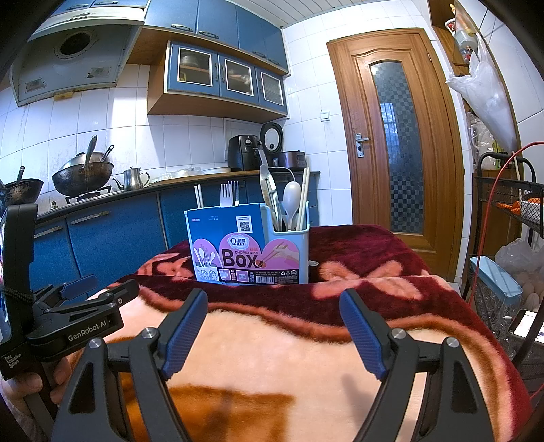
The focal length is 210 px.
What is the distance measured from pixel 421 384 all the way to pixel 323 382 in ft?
0.255

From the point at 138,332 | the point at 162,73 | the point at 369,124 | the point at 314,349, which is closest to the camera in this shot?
the point at 314,349

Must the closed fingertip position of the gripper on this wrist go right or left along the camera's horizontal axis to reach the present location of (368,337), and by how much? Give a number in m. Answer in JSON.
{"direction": "right", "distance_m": 0.039}

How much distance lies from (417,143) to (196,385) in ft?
5.146

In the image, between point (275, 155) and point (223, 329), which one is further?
point (275, 155)

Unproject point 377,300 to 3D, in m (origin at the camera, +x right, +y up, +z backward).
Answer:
(0.122, -0.075, -0.214)

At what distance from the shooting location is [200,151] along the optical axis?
1.348 metres

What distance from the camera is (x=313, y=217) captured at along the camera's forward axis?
1637 mm

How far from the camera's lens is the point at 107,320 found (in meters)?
0.104

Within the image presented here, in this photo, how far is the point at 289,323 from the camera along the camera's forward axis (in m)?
0.202

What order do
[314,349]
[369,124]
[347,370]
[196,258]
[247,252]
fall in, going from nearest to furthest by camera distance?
[347,370] < [314,349] < [247,252] < [196,258] < [369,124]

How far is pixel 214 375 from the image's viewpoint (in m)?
0.139

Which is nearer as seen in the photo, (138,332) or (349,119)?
(138,332)

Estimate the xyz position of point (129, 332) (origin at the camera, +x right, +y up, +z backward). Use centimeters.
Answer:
(-17.4, -11.7, -18.9)

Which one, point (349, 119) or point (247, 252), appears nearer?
point (247, 252)

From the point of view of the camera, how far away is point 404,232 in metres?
1.280

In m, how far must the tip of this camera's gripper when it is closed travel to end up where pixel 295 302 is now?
0.123

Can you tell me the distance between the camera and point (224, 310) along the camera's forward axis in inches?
9.21

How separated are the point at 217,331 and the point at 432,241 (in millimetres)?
1517

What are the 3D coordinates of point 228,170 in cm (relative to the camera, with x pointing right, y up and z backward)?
(-28.0, 41.2, -125.8)

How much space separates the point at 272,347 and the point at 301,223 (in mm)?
193

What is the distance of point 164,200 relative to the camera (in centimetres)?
72.4

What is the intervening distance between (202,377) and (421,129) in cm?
159.5

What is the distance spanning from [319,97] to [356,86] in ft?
1.102

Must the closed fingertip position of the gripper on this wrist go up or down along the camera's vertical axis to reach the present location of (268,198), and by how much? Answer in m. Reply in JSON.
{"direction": "up", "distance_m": 0.095}

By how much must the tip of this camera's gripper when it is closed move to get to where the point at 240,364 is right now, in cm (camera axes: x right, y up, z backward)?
(-2.8, -7.3, -2.2)

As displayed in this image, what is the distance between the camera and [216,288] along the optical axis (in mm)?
297
